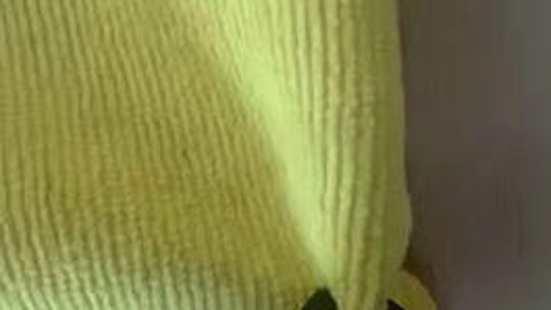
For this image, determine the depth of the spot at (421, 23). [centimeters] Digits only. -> 11.6
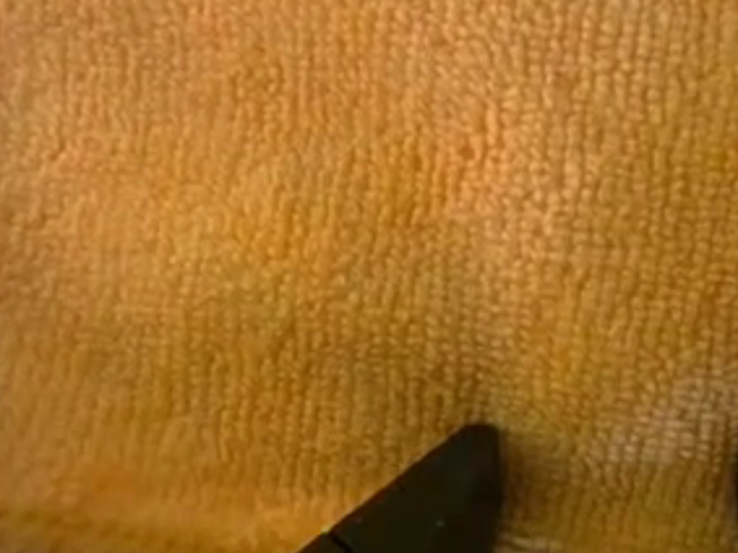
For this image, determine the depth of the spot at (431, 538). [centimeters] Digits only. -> 7.2
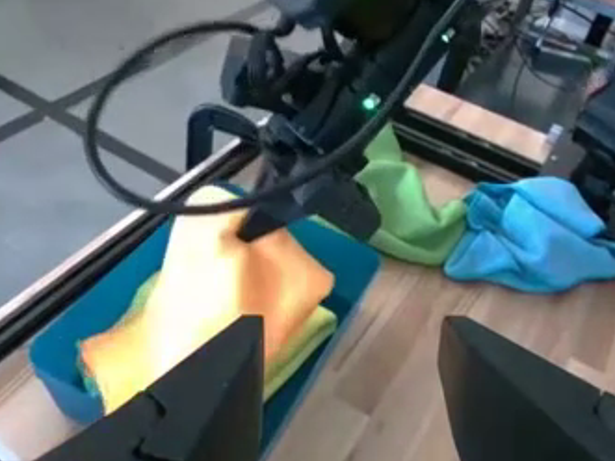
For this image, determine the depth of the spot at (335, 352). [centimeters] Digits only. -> 54.1
